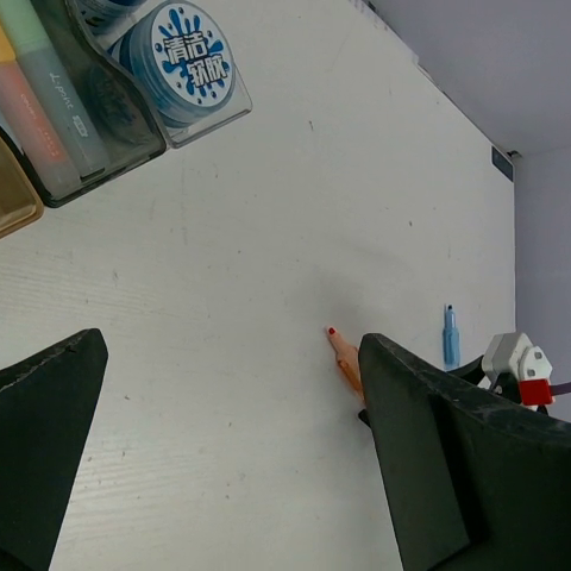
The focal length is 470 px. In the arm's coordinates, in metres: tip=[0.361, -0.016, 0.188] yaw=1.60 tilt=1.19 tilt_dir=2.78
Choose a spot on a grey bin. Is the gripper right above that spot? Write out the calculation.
Grey bin: pixel (107, 148)
Spot straight below the gripper: (36, 348)
Offset right in the image ≈ 0.026 m
Offset up in the image ≈ 0.124 m
Image right, in the arm's axes = (cos(yaw), sin(yaw)) = (cos(1.60), sin(1.60)) = (-0.029, 1.000)
Image up, in the arm's axes = (-sin(yaw), cos(yaw)) = (-1.000, -0.029)
Move = offset right * image right + offset up * image up = 0.026 * (-0.029, 1.000) + 0.124 * (-1.000, -0.029) = (-0.125, 0.022) m
New position = tip + move = (0.361, -0.016) + (-0.125, 0.022) = (0.236, 0.006) m
Distance to move = sqrt((-0.125)^2 + 0.022^2) = 0.127 m
Lined up (within 0.02 m)? 0.127 >= 0.02, so no
